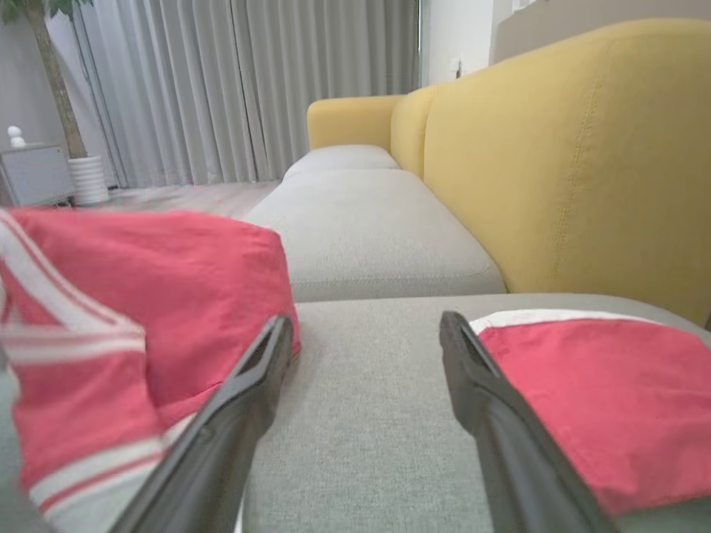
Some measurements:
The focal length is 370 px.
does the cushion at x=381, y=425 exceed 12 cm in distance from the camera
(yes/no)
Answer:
Yes
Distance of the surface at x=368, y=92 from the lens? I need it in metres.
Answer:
Roughly 3.366 m
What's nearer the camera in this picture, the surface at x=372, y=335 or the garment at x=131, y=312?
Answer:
The garment at x=131, y=312
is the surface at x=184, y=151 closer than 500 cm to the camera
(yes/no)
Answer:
Yes
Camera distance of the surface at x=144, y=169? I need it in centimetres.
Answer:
Roughly 354.8 cm
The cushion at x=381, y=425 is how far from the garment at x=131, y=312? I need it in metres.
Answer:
Roughly 0.172 m
